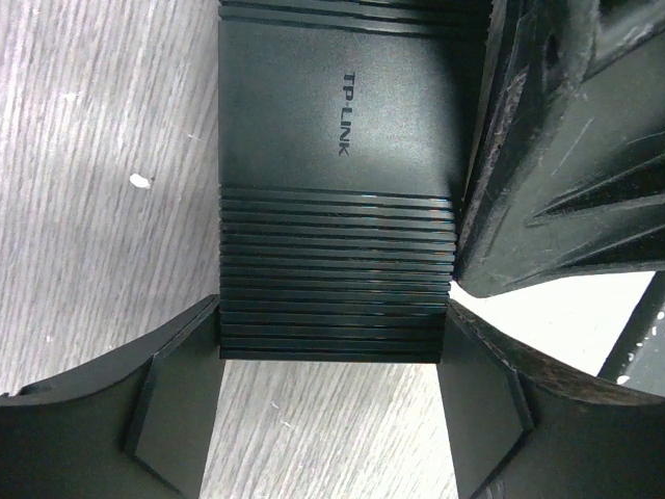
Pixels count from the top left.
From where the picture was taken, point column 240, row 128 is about 11.2 cm away.
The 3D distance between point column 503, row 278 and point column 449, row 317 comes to 2.0 cm.
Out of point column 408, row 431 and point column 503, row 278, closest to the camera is point column 503, row 278.
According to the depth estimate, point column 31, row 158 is 13.1 cm from the camera.
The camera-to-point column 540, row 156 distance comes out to 8.7 cm.
